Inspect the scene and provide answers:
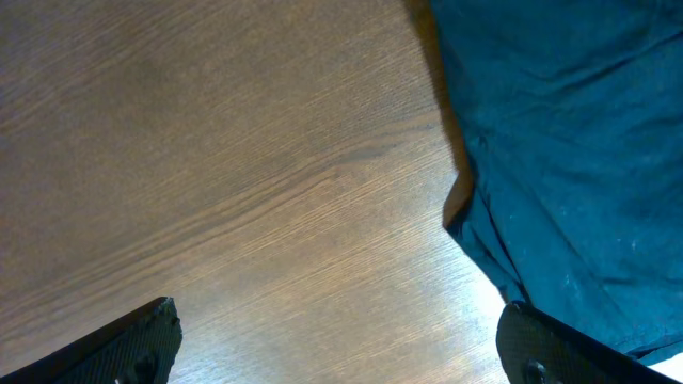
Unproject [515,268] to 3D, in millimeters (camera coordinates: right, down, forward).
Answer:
(163, 71, 315)

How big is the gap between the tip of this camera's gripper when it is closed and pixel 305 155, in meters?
0.232

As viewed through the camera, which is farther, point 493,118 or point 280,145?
point 280,145

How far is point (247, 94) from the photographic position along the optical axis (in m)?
0.306

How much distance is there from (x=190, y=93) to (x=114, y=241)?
162 mm

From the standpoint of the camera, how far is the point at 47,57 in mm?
301

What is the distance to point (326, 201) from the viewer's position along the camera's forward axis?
32.2cm

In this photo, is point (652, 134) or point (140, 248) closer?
point (652, 134)

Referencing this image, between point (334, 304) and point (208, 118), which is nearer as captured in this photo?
point (208, 118)

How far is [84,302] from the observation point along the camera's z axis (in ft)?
1.128

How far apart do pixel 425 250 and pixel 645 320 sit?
208 mm

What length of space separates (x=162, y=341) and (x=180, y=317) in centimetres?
29.7

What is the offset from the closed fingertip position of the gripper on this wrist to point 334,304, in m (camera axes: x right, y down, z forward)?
(-0.004, 0.077, 0.246)

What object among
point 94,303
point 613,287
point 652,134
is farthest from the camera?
point 94,303

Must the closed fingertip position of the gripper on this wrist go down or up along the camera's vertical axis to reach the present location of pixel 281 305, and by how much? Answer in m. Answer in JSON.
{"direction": "down", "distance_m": 0.079}

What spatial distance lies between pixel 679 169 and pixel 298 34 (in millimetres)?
337

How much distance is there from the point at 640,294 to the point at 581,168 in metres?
0.134

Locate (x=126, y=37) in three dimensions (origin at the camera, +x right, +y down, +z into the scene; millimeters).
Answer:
(-184, -133, 298)

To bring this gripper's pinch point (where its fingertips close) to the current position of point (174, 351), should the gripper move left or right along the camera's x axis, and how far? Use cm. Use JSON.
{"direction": "left", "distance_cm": 4.5}

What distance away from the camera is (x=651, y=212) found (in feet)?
0.948

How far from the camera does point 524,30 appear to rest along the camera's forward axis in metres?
0.259

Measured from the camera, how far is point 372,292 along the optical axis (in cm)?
33.8

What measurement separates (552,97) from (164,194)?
13.53 inches

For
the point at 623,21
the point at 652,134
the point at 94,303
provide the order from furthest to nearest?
1. the point at 94,303
2. the point at 652,134
3. the point at 623,21

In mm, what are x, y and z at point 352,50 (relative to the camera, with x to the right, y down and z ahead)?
(12, -121, 298)

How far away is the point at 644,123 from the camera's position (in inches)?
10.85

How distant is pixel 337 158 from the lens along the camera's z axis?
31.5cm
